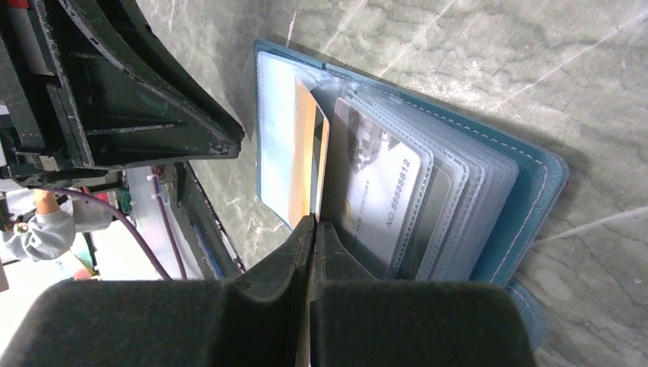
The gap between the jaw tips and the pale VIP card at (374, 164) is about 50 mm.
